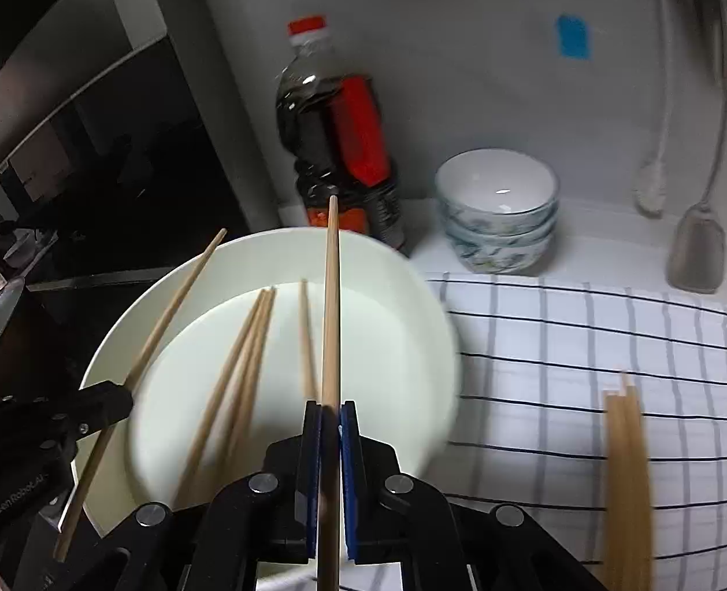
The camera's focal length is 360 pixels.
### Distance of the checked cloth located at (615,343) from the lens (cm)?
25.5

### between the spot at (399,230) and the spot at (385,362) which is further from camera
spot at (399,230)

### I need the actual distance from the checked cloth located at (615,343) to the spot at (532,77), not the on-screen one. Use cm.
26.1

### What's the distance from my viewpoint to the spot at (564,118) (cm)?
29.6

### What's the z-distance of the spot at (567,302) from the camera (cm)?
28.5

